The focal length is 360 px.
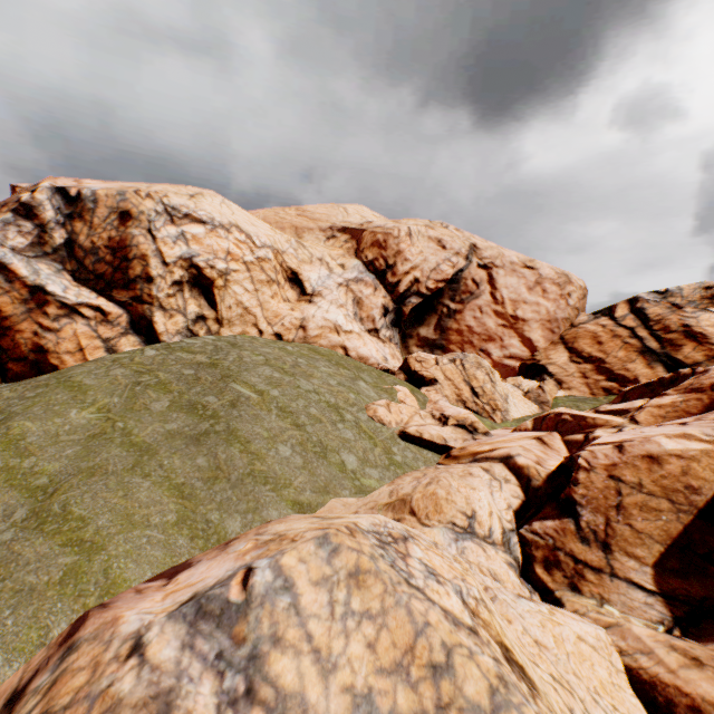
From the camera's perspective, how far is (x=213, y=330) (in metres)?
27.1

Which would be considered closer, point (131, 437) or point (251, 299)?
point (131, 437)

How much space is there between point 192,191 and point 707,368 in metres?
37.1

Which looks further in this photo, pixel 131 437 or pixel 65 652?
pixel 131 437

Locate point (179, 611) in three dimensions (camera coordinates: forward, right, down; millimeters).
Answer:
(3518, -1753, 2512)

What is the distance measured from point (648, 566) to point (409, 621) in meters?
10.0

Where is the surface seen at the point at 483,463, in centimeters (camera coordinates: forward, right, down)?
(1636, 580, 488)

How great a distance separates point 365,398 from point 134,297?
16.7 m

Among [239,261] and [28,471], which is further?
[239,261]

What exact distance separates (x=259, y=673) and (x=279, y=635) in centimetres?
34

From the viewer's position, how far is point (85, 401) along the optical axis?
16906 mm

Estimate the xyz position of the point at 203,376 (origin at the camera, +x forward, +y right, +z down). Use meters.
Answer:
(20.14, -8.65, 1.10)

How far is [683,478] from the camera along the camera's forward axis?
10875mm

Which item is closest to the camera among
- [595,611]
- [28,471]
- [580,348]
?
[595,611]

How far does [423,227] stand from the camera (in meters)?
41.2

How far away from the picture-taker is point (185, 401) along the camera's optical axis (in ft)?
58.9

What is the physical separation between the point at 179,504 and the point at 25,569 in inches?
155

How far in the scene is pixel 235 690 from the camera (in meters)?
3.24

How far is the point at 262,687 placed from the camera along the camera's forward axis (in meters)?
3.32

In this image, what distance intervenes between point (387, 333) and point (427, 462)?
68.3 ft

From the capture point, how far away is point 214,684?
320cm

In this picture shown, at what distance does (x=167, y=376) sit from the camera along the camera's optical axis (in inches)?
784

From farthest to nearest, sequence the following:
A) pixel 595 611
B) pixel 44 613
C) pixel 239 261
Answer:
1. pixel 239 261
2. pixel 595 611
3. pixel 44 613
